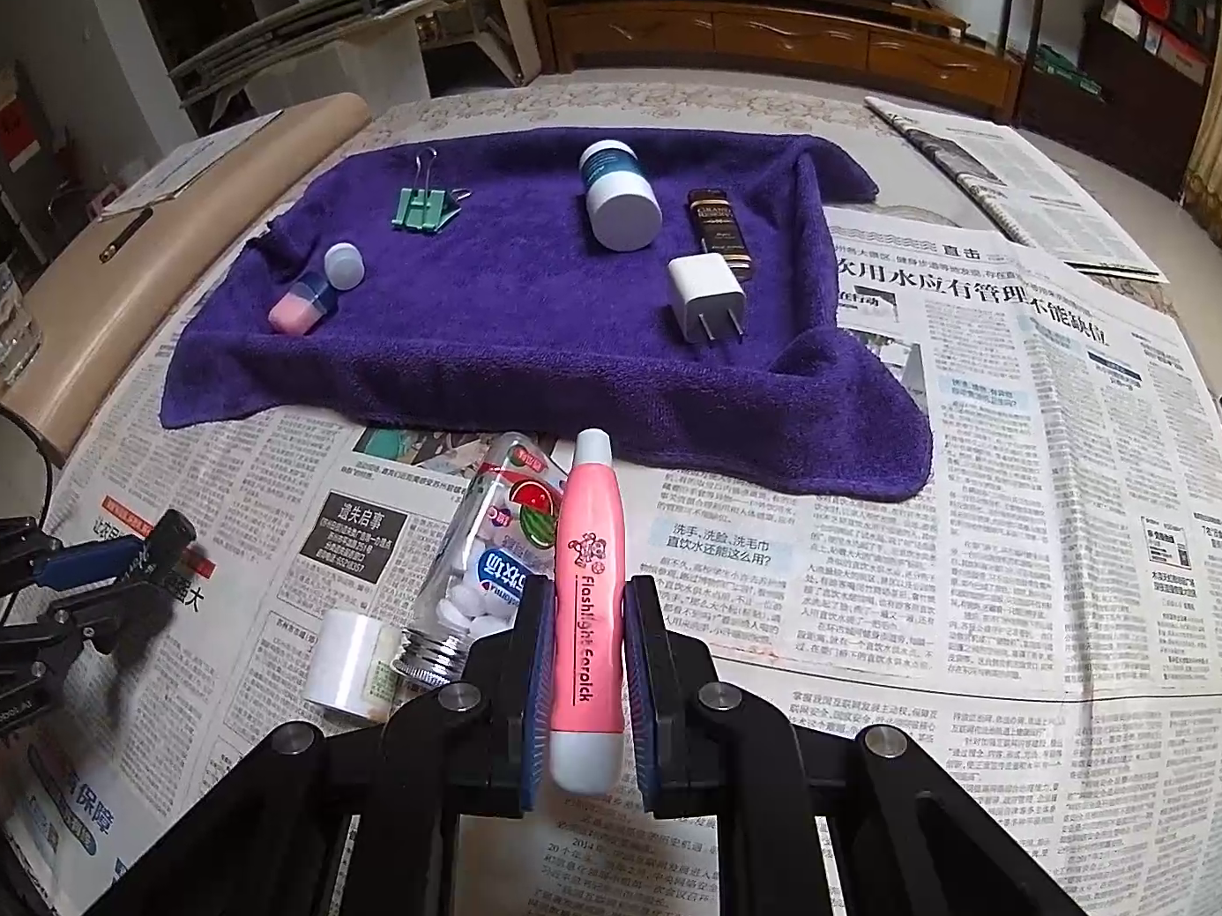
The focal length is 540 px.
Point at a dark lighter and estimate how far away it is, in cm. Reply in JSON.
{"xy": [717, 233], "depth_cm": 25.3}
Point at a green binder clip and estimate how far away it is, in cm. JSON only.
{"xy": [424, 206], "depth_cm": 30.2}
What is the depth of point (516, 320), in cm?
24.6
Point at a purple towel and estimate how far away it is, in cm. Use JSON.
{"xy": [508, 330], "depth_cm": 24.3}
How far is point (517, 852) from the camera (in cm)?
12.8
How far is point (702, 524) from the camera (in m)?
0.182
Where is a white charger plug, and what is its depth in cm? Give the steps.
Position in the image: (706, 296)
Edge pixels: (672, 303), (745, 293)
Size in pixels = sqrt((745 - 672)**2 + (303 - 293)**2) = 74 px
Real size ~ 3.0 cm
Distance from the camera = focal length * real size / size in pixels = 540 * 3.0 / 74 = 21.9 cm
